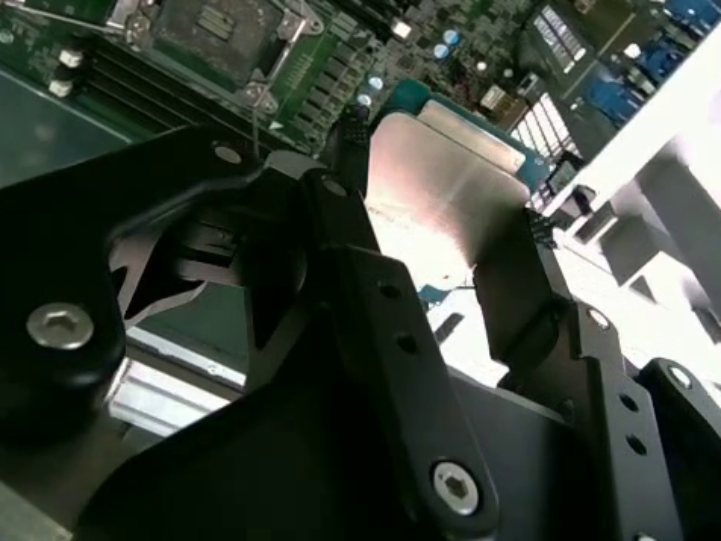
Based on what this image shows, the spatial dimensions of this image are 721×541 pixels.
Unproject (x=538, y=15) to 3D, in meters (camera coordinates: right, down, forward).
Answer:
(0.093, -0.134, 0.304)

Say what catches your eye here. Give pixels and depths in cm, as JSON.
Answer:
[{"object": "cpu", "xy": [452, 185], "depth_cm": 14.3}]

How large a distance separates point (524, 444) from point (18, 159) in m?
0.309

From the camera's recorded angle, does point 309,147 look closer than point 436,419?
No

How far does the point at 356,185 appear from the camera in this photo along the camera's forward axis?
11.8 cm

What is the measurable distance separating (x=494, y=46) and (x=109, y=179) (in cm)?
28.5

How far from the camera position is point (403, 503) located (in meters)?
0.061

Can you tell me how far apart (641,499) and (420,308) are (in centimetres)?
3.7

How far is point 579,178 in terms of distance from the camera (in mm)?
208

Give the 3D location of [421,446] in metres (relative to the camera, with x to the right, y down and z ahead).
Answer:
(0.007, 0.019, 0.065)

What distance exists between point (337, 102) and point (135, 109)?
12.2 cm

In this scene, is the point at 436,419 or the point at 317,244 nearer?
the point at 436,419

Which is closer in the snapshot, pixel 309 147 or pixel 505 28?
pixel 505 28

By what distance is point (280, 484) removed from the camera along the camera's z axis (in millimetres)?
65

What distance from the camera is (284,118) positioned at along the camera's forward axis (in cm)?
36.1

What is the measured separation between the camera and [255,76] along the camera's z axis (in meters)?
0.344

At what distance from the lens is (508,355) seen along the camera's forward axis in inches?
5.15

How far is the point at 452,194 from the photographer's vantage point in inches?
5.69
